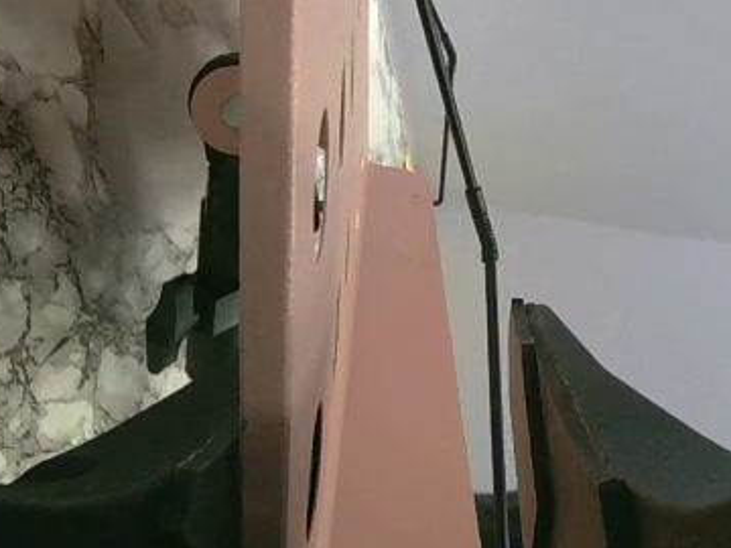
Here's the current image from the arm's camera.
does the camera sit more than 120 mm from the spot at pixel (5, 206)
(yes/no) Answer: yes
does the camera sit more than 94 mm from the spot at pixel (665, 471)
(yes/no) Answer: no
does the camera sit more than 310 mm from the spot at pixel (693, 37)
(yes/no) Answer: yes
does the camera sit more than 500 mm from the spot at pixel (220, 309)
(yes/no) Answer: no
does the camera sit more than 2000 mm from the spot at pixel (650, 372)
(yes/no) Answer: no
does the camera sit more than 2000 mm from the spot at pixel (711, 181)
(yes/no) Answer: no
